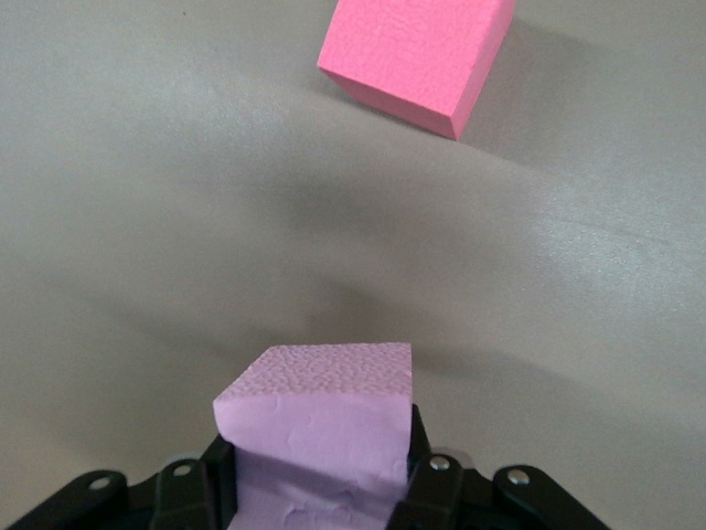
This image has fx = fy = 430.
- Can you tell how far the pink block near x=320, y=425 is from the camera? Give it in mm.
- 123 mm or so.
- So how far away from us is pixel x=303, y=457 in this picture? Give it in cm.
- Approximately 12.4 cm.
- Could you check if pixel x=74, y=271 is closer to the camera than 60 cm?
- yes
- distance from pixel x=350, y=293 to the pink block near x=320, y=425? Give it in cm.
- Close to 12.2 cm.
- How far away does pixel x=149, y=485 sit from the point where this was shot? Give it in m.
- 0.114 m from the camera.
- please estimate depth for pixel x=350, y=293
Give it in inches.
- Somewhere near 9.5 in.
